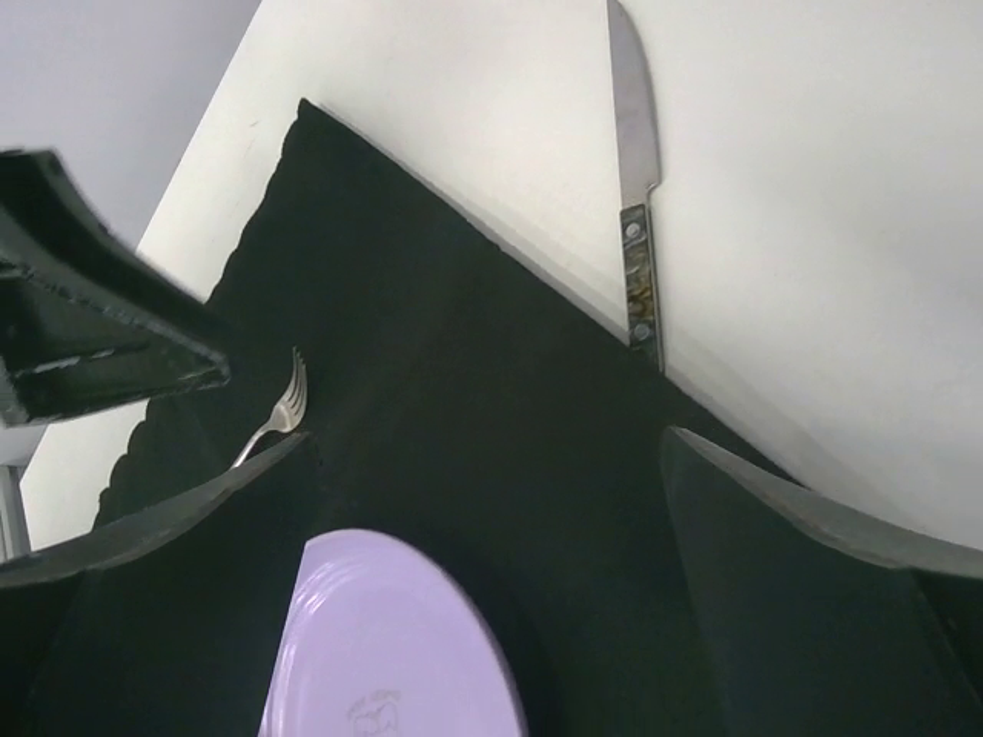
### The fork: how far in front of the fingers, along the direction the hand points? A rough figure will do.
6 in ahead.

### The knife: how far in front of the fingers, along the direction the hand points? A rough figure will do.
6 in ahead.

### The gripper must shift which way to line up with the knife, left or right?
Going by the photo, right.

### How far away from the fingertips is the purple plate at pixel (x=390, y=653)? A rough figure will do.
Something like 7 in.

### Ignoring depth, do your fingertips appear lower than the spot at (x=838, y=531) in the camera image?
No.

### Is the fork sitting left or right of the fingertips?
Looks like left.

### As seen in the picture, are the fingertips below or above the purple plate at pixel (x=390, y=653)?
The fingertips appear above the purple plate at pixel (x=390, y=653) in the picture.

